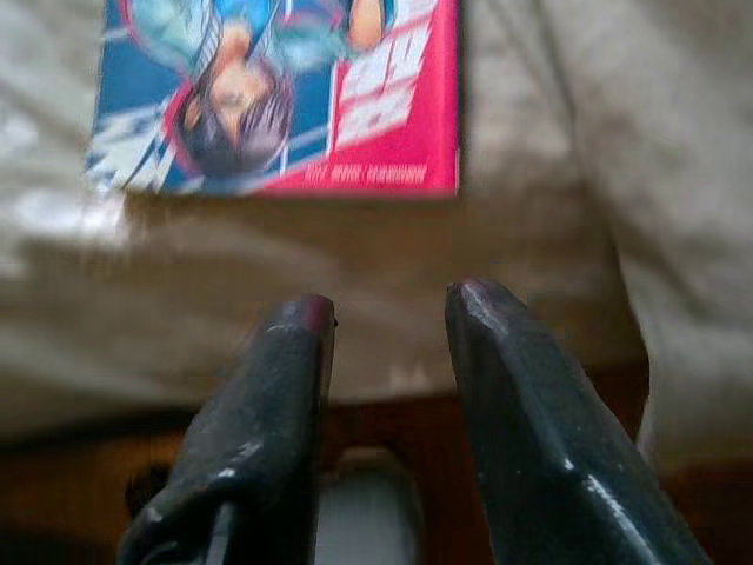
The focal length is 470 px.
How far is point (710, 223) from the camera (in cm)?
13.7
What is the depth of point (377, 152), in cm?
18.2
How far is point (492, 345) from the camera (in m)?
0.07
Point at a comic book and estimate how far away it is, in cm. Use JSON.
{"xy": [231, 97], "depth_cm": 18.9}
